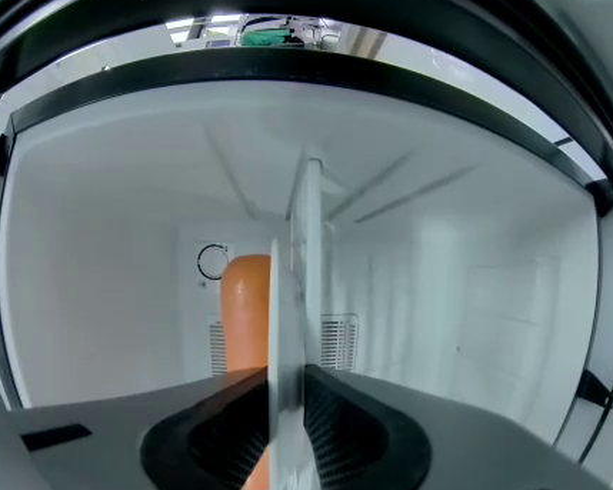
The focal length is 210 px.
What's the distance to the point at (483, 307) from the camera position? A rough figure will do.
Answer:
23 cm.
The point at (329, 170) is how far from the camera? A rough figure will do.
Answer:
12 cm.
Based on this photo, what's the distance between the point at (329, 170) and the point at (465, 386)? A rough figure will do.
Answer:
34 cm.
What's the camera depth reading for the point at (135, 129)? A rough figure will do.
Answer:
7 cm.
